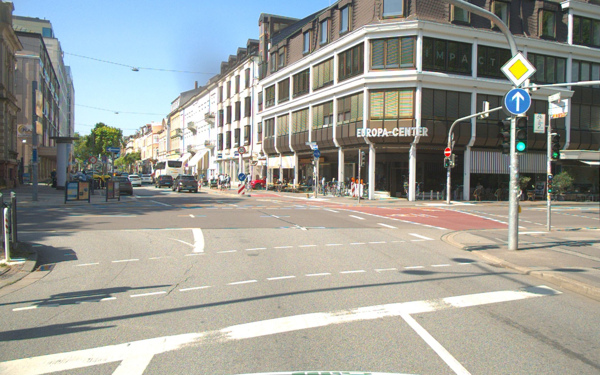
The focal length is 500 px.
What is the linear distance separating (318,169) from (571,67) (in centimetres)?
2137

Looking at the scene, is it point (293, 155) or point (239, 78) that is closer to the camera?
point (293, 155)

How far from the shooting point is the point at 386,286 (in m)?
7.59

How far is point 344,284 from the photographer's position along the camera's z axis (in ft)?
24.9

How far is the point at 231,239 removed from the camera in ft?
41.8

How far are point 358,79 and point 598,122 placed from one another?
21.0m

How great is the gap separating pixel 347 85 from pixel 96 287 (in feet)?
101

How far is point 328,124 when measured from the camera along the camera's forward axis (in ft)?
133

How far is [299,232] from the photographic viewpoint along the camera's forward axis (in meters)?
14.3

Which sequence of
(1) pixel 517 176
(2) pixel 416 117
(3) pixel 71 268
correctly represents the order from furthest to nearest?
(1) pixel 517 176 > (2) pixel 416 117 > (3) pixel 71 268

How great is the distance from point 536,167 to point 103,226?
111 feet

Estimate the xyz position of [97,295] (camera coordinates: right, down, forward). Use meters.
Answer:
(-2.86, 1.46, 6.97)

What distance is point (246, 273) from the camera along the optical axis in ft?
27.7

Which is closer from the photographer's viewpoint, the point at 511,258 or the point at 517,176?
the point at 511,258

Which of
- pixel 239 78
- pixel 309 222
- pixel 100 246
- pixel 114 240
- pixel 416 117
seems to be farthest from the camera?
pixel 239 78

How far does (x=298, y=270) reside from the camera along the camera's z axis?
8752 millimetres

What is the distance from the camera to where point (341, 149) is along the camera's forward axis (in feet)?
130

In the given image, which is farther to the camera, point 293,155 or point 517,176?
point 293,155

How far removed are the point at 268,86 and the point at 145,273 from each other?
153 feet

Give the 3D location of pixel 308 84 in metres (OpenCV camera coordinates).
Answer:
(0.30, -8.42, 44.76)

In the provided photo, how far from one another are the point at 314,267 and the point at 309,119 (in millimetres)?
35178

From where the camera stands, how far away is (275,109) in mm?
50641

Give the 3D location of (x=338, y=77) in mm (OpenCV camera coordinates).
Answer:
(2580, -7950, 39200)
